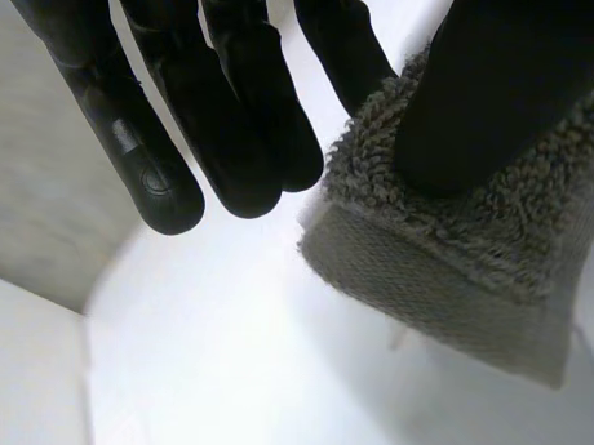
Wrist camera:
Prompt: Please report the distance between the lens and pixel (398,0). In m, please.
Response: Somewhere near 0.529 m.

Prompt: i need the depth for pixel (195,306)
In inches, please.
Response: Roughly 19.6 in from the viewpoint.

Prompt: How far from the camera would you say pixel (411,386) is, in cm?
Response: Approximately 27.8 cm.

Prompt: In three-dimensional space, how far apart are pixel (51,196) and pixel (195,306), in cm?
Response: Around 32.6 cm.

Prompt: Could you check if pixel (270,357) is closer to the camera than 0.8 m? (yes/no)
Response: yes

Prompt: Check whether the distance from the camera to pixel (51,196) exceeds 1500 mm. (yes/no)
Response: no

